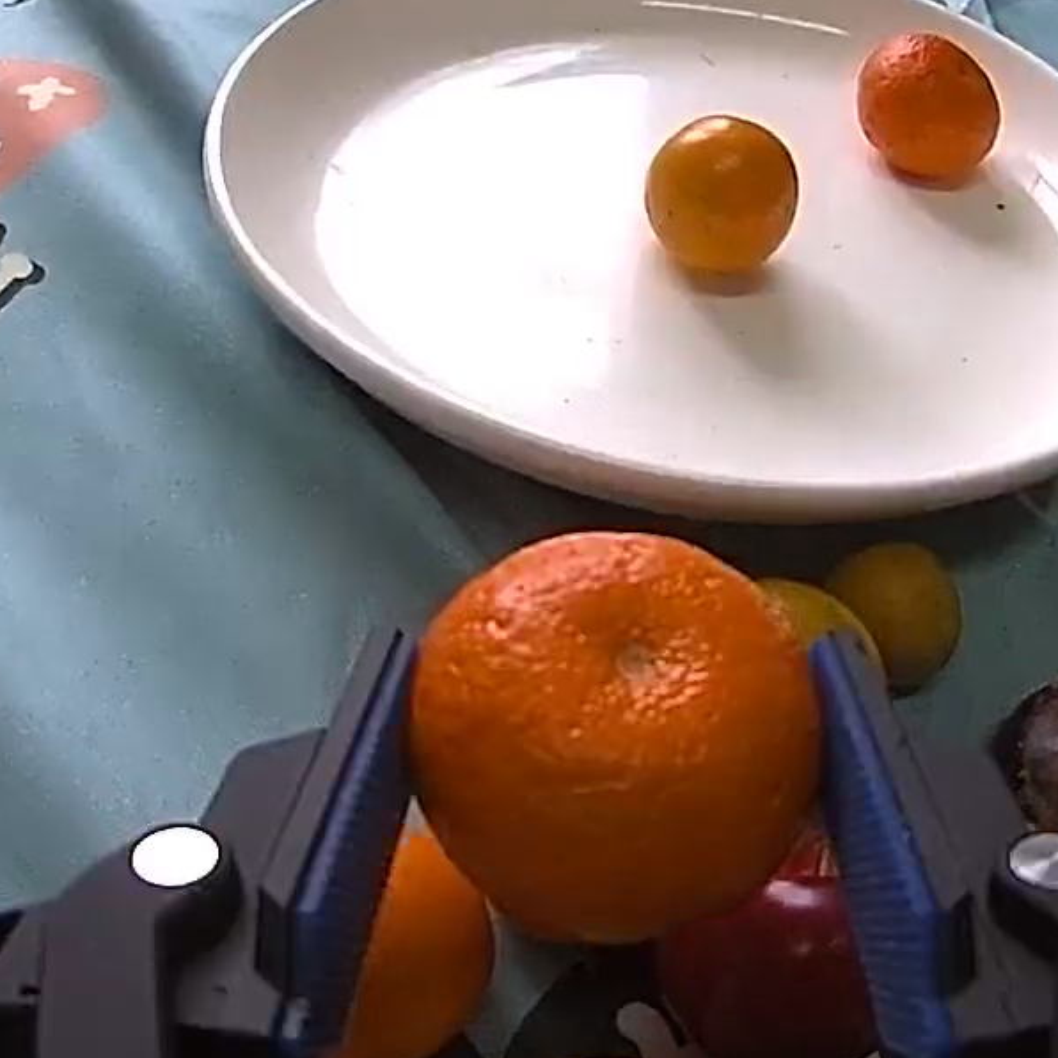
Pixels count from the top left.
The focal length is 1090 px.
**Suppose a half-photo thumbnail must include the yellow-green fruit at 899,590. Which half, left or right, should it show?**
Right.

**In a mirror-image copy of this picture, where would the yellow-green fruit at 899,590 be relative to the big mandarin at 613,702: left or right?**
Left.

